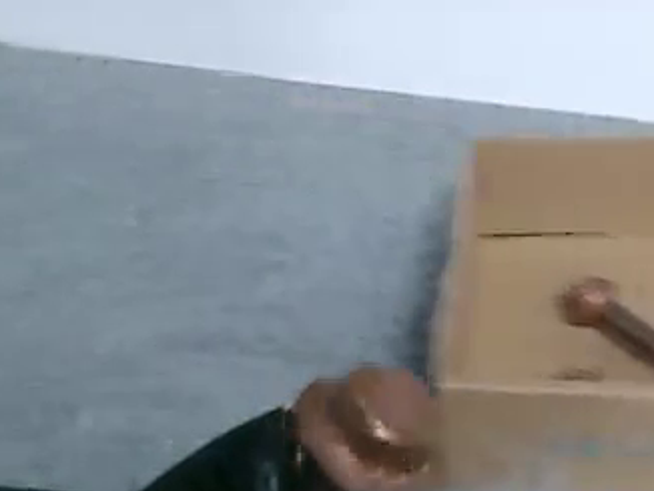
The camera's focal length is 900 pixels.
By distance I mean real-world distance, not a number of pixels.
Between pixel (354, 347) and pixel (440, 49), the distance is 22.3 centimetres.
The distance between the lens and pixel (534, 117) is 47.4 centimetres.
Of pixel (486, 79) and pixel (354, 347), the more remote from the camera is pixel (486, 79).
The camera is separated from pixel (277, 189) by 44.9 centimetres.
